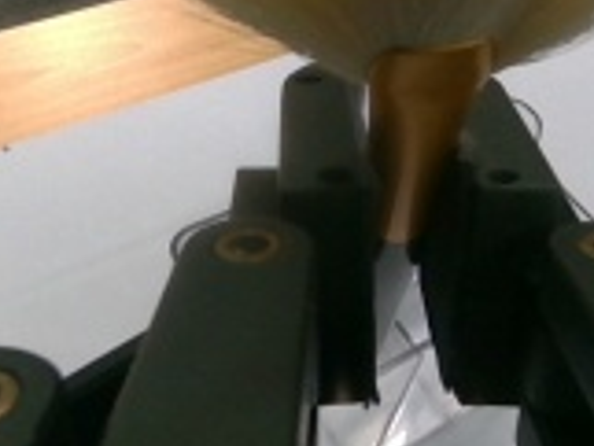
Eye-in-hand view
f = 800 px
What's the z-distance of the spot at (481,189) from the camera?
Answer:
8.7 centimetres
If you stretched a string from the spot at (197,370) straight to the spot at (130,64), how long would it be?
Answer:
38.5 centimetres
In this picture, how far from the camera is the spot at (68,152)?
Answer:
36.2 centimetres
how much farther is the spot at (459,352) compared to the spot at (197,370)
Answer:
2.9 centimetres
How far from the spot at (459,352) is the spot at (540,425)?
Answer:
1.2 centimetres
